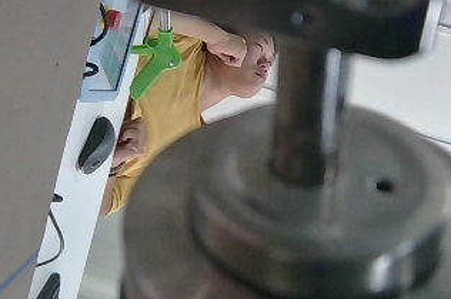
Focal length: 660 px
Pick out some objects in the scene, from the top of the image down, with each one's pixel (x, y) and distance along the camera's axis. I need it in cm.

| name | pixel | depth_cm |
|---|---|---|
| green plastic clamp | [163, 54] | 111.1 |
| black computer mouse | [102, 138] | 116.0 |

